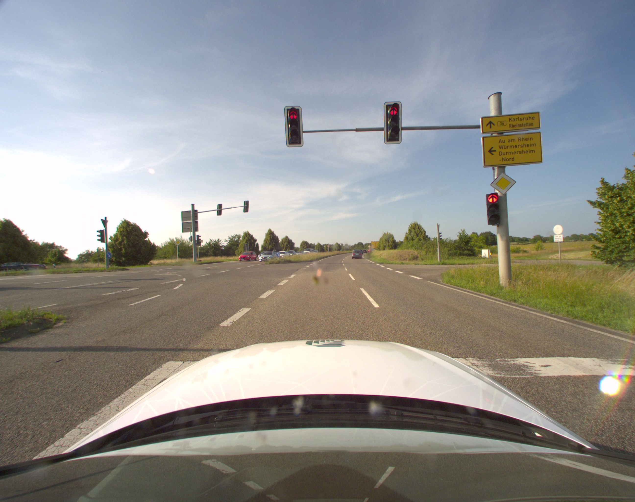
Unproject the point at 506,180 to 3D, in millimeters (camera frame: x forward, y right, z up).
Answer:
(8570, 6676, 2465)

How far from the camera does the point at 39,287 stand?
11.3m

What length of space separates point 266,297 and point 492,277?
27.6 ft

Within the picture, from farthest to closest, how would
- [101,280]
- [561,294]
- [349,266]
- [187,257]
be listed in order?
[187,257]
[349,266]
[101,280]
[561,294]

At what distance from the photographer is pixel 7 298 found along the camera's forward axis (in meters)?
8.36

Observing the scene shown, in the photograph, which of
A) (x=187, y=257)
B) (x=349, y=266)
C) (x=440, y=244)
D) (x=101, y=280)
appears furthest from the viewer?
(x=187, y=257)

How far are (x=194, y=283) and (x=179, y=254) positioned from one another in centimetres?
5411

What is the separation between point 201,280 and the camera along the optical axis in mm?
13076

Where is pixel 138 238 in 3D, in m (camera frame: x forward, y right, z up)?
(39.41, -30.39, 1.81)

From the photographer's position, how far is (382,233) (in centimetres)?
7645

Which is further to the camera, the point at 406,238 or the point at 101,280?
the point at 406,238

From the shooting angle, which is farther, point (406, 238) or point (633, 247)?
point (406, 238)

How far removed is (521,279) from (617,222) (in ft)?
20.9

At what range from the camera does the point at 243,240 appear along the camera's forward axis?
67503mm

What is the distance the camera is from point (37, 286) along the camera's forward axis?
455 inches

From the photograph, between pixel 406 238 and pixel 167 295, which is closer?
pixel 167 295

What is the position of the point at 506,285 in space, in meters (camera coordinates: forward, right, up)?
(8.15, 6.33, -1.21)

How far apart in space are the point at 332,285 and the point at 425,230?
39223mm

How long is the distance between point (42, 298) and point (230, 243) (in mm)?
73590

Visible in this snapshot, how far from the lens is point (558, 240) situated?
593 inches

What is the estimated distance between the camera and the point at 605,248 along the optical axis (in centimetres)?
1190

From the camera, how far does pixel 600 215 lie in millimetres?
12315

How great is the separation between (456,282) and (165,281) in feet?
47.5
